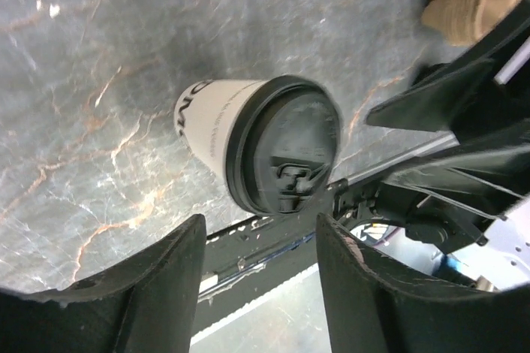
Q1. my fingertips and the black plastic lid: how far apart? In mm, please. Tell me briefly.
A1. Estimated at 54 mm.

